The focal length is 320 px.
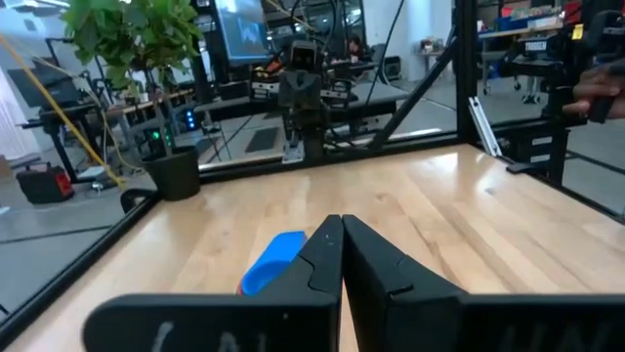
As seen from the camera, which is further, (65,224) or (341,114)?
(65,224)

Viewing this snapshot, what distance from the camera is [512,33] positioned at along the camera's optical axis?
4.806m

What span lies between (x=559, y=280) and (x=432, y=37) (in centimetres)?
619.2

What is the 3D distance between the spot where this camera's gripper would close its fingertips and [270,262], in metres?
0.206

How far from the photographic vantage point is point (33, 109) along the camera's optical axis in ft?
12.870

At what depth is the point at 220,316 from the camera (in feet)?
0.114

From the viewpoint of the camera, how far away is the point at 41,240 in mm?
2728

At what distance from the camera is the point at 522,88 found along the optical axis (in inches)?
205.63

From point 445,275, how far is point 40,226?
3.890m

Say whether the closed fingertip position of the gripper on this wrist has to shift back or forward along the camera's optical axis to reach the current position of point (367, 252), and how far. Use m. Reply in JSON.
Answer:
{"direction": "back", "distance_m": 0.032}

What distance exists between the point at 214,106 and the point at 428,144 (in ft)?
2.503

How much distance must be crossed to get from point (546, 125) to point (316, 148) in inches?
21.42

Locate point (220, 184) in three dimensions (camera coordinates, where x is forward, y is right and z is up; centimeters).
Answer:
(76.5, -22.9, -1.3)

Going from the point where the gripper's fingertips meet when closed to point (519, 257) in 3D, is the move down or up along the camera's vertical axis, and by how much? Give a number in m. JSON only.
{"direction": "down", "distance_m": 0.070}

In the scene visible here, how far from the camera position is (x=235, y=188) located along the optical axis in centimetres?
71.7

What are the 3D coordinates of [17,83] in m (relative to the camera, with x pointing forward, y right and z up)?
(3.551, -3.375, 1.079)

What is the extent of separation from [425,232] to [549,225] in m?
0.153

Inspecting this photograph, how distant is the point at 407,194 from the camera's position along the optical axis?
551 mm

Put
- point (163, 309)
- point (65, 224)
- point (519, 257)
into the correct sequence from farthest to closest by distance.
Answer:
point (65, 224) → point (519, 257) → point (163, 309)

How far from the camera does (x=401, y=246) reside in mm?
412

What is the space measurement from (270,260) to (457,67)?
0.631 metres

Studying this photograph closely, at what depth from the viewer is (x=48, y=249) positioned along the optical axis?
2522mm

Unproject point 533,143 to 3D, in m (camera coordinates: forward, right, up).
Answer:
(0.756, 0.528, 0.086)

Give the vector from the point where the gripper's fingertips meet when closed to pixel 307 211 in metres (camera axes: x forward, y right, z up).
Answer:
(0.442, -0.024, -0.038)

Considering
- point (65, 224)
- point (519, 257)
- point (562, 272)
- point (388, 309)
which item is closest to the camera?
point (388, 309)

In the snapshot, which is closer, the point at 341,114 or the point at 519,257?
the point at 519,257

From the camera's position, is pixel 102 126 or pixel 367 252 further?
pixel 102 126
